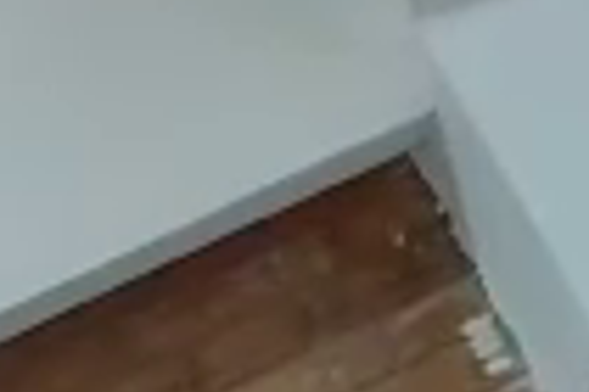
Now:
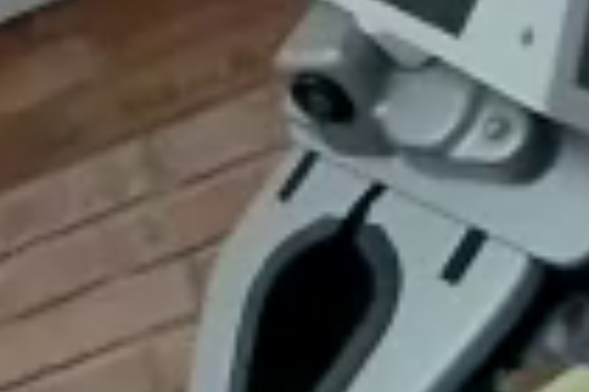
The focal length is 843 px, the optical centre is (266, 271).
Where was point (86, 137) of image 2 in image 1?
out of view
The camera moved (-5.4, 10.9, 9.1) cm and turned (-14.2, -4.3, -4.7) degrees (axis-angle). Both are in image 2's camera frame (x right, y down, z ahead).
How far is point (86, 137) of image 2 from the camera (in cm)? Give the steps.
Same point in image 1: out of view, so can't triangulate
Depth ≈ 74.6 cm
